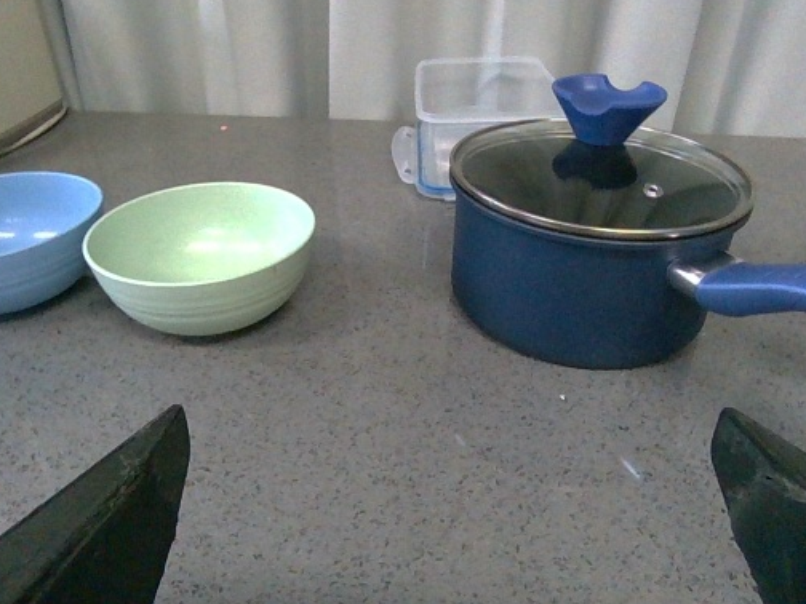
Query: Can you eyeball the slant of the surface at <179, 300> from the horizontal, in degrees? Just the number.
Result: 79
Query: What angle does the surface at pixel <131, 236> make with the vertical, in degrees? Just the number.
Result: 27
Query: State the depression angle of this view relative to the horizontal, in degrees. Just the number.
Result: 33
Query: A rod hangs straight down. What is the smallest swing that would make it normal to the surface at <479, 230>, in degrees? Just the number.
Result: 85
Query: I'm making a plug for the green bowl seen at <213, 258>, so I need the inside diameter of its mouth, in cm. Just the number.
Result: 12.8
